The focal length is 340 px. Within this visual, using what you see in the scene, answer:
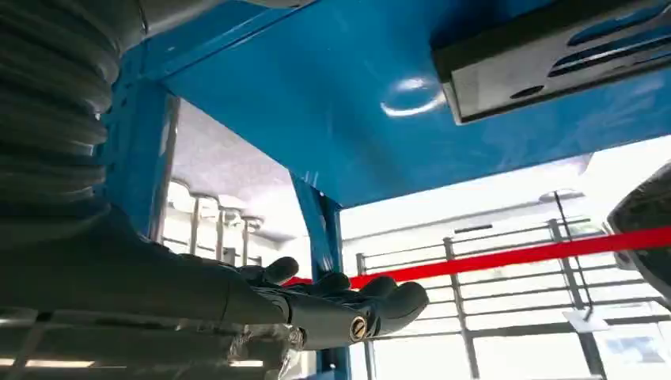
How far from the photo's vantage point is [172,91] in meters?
0.295

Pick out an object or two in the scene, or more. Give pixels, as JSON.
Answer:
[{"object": "blue shelf", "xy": [316, 102]}]

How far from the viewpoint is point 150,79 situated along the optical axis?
10.96 inches

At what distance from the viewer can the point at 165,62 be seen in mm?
264
